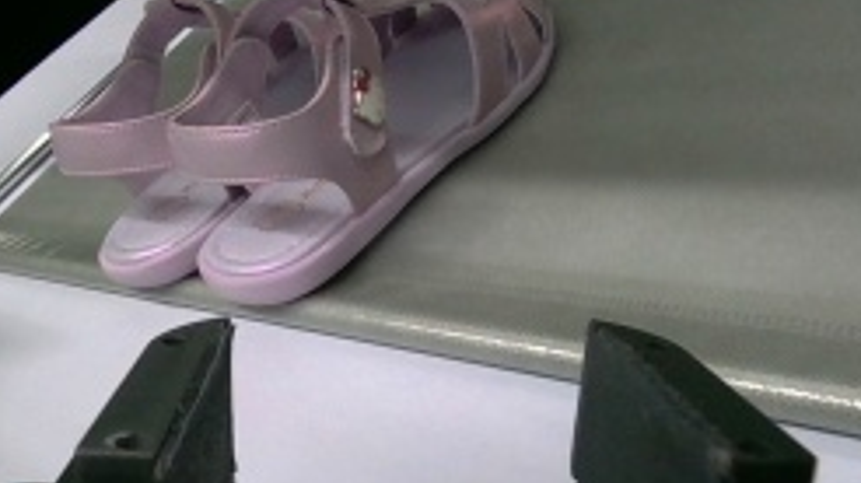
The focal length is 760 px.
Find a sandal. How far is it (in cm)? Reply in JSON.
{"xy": [428, 50], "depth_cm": 30.2}
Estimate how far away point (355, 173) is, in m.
0.221
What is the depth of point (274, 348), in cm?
24.2
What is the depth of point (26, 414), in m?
0.279
